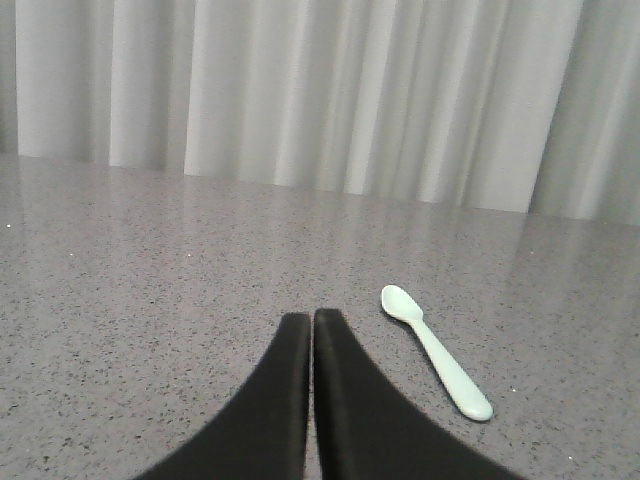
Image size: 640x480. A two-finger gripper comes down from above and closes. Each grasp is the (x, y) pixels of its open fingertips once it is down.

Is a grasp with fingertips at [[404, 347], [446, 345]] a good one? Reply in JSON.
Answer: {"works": true}

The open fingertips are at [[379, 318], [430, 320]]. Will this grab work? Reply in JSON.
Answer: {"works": true}

